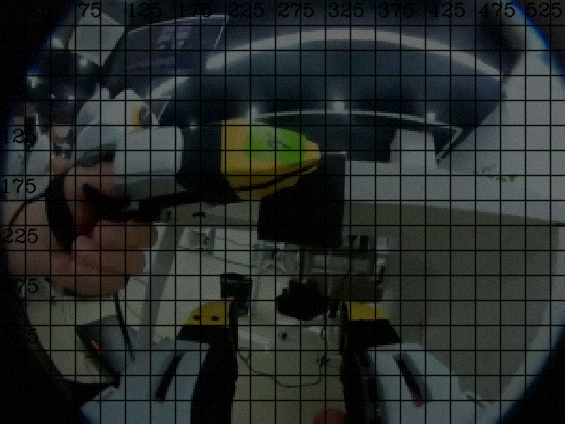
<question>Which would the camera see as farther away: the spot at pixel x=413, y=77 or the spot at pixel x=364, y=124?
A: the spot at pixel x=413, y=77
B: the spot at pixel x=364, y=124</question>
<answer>B</answer>
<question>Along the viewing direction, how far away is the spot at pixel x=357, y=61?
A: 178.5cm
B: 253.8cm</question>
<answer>A</answer>
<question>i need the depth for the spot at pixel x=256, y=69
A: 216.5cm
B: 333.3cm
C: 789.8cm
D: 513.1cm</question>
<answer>A</answer>
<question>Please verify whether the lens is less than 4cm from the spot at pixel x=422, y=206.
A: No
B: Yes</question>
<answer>A</answer>
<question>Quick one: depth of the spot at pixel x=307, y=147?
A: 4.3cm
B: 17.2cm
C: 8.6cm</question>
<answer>C</answer>
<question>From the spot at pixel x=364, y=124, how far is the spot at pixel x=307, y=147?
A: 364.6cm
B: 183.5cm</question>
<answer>A</answer>
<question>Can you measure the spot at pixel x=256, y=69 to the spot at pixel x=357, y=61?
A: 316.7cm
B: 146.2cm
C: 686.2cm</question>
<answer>B</answer>
